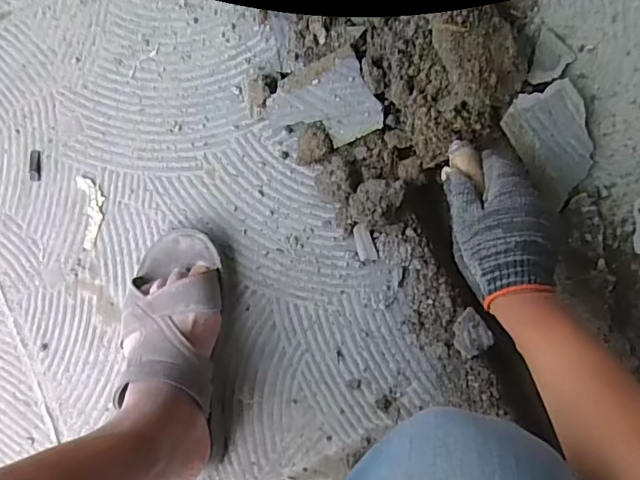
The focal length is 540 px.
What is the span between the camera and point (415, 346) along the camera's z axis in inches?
21.61

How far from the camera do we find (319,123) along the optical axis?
0.544m

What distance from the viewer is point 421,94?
50.1cm

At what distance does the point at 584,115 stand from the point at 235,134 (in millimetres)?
347

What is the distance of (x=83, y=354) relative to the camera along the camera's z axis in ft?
1.969

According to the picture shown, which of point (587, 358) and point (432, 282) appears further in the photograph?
point (432, 282)

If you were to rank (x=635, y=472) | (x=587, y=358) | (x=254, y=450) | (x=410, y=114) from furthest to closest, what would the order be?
(x=254, y=450)
(x=410, y=114)
(x=587, y=358)
(x=635, y=472)

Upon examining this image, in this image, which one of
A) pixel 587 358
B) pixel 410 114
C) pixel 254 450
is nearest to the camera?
pixel 587 358

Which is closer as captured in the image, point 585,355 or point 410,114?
point 585,355

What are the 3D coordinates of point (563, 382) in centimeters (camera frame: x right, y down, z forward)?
(17.1, 10.0, 37.6)

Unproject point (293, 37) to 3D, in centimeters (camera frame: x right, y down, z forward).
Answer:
(-2.7, -20.6, 54.5)

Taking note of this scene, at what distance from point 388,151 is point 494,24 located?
150 mm

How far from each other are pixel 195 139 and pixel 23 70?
21.5 centimetres

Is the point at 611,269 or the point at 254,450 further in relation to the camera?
the point at 254,450

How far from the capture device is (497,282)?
16.53 inches

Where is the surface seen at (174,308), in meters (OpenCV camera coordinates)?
(-0.146, 0.069, 0.538)

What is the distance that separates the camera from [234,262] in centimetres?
57.6

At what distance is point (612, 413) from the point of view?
1.126ft

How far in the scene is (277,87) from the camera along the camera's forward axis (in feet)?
1.780

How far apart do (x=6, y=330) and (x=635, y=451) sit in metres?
0.620

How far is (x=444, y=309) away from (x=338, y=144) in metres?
0.199

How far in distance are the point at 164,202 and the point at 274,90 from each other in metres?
0.172

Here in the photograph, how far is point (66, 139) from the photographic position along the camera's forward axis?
23.63 inches
